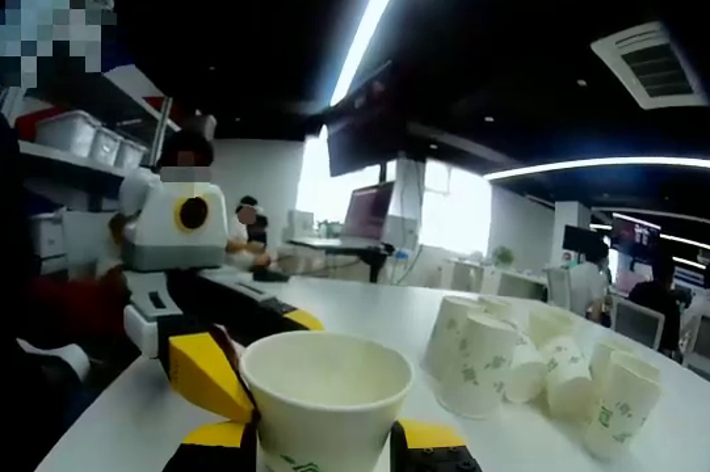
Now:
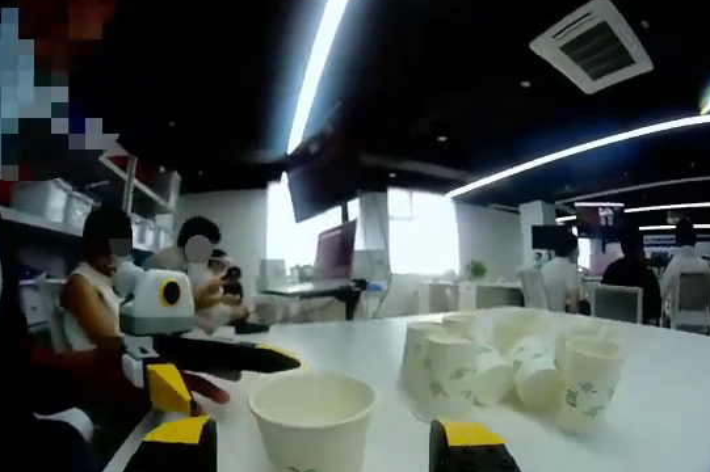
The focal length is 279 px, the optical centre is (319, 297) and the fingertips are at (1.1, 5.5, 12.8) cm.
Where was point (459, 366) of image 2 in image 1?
[497, 354]
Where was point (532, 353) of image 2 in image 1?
[569, 356]
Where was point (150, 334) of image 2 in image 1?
[161, 270]
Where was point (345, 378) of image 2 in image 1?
[373, 348]
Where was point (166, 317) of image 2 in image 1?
[183, 246]
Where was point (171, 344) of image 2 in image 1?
[186, 285]
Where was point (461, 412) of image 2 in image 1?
[488, 406]
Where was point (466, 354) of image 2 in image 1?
[505, 342]
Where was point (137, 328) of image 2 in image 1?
[144, 261]
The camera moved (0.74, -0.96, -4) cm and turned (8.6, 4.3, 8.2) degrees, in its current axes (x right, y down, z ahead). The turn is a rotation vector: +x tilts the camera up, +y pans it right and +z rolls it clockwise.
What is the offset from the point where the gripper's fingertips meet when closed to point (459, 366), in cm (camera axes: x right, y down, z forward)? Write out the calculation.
Same point in image 1: (497, 354)
Lens distortion: too large to triangulate
Depth ≈ 23.6 cm
Right of the camera ≈ 13.3 cm
Down from the camera ≈ 6.6 cm
Offset = (right, down, depth) − fingertips = (13.3, 6.6, 23.6) − (1.1, 5.5, 12.8) = (12.2, 1.1, 10.8) cm
Between the fingers? no
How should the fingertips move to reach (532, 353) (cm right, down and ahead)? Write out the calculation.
Same point in image 1: (569, 356)
Lens distortion: too large to triangulate
Depth ≈ 24.3 cm
Right of the camera ≈ 24.0 cm
Down from the camera ≈ 6.4 cm
Offset = (right, down, depth) − fingertips = (24.0, 6.4, 24.3) − (1.1, 5.5, 12.8) = (22.9, 0.9, 11.5) cm
Between the fingers? no
